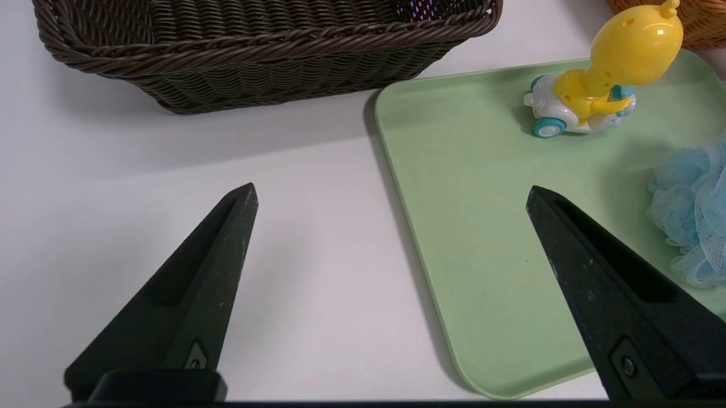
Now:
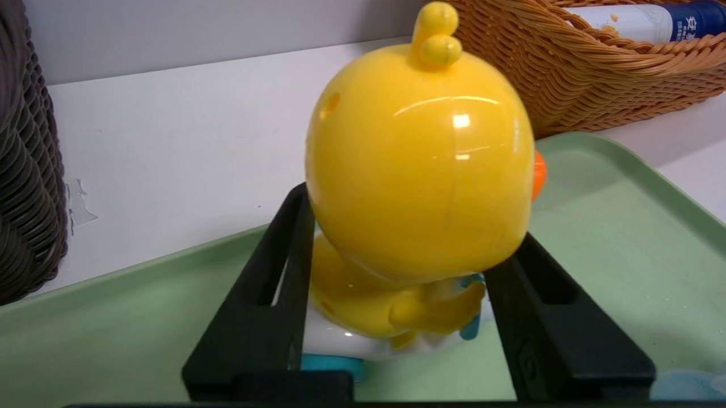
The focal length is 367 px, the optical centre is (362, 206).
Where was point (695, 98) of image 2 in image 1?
out of view
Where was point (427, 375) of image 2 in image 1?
[572, 142]
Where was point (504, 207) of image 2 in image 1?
[648, 56]
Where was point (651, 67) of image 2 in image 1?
out of view
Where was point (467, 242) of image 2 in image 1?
[633, 66]
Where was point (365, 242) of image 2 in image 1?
[600, 62]
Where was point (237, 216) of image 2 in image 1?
[485, 63]
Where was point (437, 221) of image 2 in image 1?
[627, 57]
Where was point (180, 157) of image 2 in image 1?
hidden
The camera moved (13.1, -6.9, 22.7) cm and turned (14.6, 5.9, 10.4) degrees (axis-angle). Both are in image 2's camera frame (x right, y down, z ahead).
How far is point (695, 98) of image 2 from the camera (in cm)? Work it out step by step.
Match in image 1: out of view, so can't triangulate
Depth by eye ≈ 29.6 cm
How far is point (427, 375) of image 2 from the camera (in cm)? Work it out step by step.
Match in image 1: (572, 142)
Lens distortion: small
With the camera's turn undone = (572, 142) rotated by (-14.6, -5.9, -10.4) degrees = (515, 206)
Shift in y = 206 - 375 = -169 px
Pixels from centre = 206 - 206 = 0 px
Depth = (focal length * move down - pixels from centre * move ahead) / shift = (367 * (-6.9) - 0 * 22.7) / (-169) = (-2532.3 - 0) / (-169) = -2532.3 / (-169) = 15.0 cm
